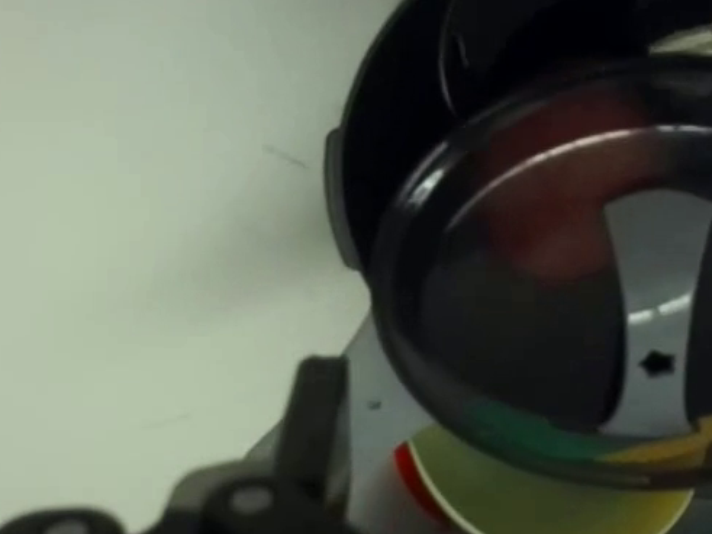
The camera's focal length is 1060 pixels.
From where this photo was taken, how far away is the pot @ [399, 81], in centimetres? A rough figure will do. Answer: Looks like 20 centimetres.
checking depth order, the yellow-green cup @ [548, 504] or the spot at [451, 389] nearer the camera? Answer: Pretty sure it's the spot at [451, 389].
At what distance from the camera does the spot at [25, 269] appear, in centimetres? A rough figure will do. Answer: Maybe 34 centimetres.
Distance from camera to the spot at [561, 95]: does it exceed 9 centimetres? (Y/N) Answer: Y
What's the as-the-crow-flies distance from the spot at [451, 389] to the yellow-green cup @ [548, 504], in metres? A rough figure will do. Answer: Around 0.07 metres, point to point.
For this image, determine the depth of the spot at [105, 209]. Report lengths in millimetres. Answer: Roughly 325 millimetres from the viewpoint.
